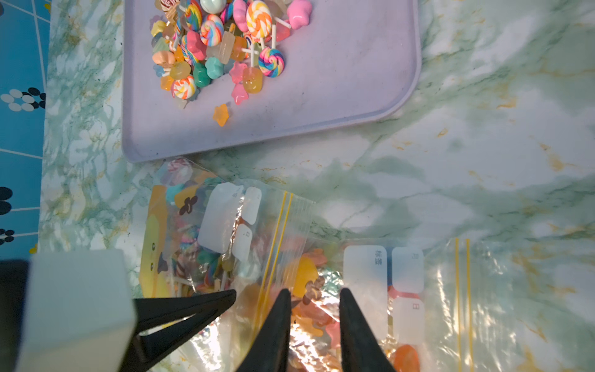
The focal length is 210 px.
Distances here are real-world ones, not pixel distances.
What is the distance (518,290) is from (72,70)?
698 mm

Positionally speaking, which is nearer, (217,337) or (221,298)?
(221,298)

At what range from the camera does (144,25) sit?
12.03 inches

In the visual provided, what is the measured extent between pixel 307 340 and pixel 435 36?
231 mm

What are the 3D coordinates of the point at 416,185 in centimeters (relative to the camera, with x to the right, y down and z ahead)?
(7.9, 0.3, 15.3)

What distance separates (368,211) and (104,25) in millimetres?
524

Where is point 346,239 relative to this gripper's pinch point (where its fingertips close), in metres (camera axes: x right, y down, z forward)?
(0.031, -0.007, 0.075)

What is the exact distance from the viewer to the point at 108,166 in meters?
0.331

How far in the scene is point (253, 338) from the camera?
0.526 ft

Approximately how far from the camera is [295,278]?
0.513 ft

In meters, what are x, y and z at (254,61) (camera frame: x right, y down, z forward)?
(-0.054, -0.112, 0.208)

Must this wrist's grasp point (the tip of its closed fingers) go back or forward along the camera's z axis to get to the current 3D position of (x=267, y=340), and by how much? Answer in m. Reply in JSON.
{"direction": "back", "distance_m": 0.030}

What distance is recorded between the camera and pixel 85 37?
387 mm

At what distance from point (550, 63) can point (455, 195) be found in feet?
0.303

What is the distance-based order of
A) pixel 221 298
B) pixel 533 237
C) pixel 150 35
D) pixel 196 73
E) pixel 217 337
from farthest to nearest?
1. pixel 150 35
2. pixel 196 73
3. pixel 217 337
4. pixel 221 298
5. pixel 533 237

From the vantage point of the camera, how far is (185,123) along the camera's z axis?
0.841ft

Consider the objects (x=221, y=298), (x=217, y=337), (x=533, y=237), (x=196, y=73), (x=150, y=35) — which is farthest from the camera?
(x=150, y=35)

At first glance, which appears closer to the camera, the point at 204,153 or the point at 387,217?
the point at 387,217

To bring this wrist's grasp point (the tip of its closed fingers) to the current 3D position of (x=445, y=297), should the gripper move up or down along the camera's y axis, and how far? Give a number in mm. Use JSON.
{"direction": "down", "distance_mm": 18}

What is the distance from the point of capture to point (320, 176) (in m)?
0.182

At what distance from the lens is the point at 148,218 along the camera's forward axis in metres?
0.228

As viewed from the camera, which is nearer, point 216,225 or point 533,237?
point 533,237

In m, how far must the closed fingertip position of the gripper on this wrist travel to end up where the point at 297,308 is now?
0.072

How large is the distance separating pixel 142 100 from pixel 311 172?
0.282 metres

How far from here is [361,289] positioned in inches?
5.60

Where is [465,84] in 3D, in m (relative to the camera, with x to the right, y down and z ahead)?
(0.109, -0.063, 0.144)

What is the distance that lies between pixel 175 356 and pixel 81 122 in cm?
41.3
